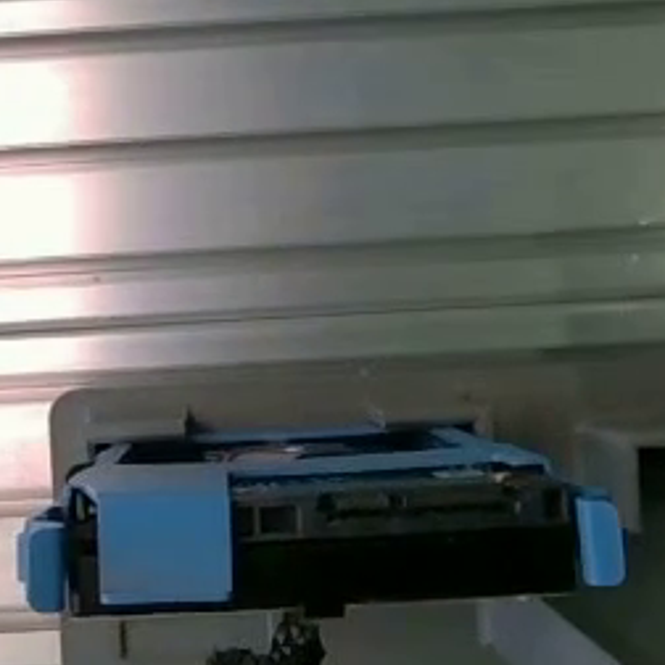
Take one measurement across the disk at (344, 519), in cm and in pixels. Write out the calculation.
Physical span: about 11.3 cm
Edges: (30, 519), (616, 519)
Span in the image = 616 - 30 = 586 px
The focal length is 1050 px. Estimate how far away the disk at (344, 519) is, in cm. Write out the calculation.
Depth = focal length * physical span / span in the image = 1050 * 11.3 / 586 = 20.2 cm
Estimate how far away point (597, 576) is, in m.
0.20
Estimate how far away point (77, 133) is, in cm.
36.5
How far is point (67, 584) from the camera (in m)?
0.20
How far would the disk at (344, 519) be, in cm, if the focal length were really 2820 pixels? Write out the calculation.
Depth = focal length * physical span / span in the image = 2820 * 11.3 / 586 = 54.4 cm
